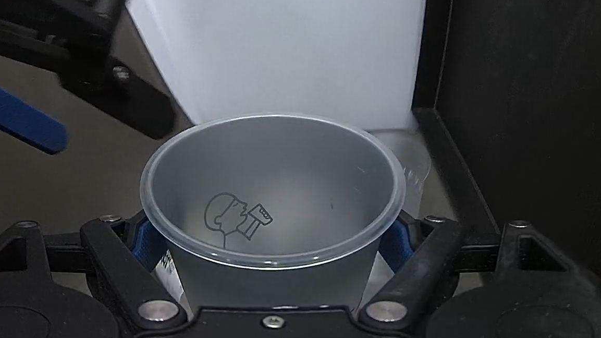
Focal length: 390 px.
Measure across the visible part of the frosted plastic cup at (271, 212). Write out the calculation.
Physical size ≈ 7.6 cm
Edge pixels: (145, 212), (398, 212)
Size in the image = 398 - 145 = 253 px
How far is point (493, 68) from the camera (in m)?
0.352
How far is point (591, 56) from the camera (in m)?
0.201
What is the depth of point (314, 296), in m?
0.101
